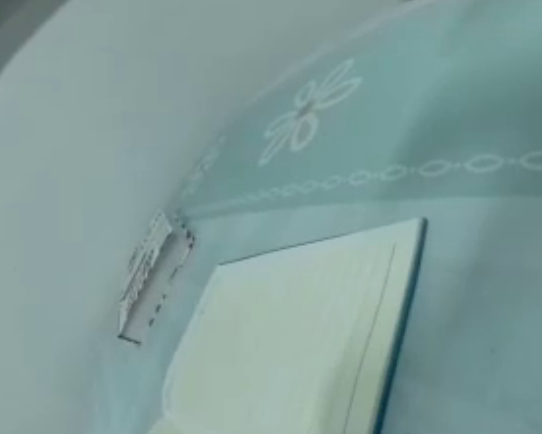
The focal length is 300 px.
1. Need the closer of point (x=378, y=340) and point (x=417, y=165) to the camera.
Point (x=378, y=340).
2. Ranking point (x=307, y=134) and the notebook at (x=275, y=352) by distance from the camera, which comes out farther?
Point (x=307, y=134).
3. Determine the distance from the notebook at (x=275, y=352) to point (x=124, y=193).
30.9 in.
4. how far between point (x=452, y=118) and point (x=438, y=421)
6.5 in.
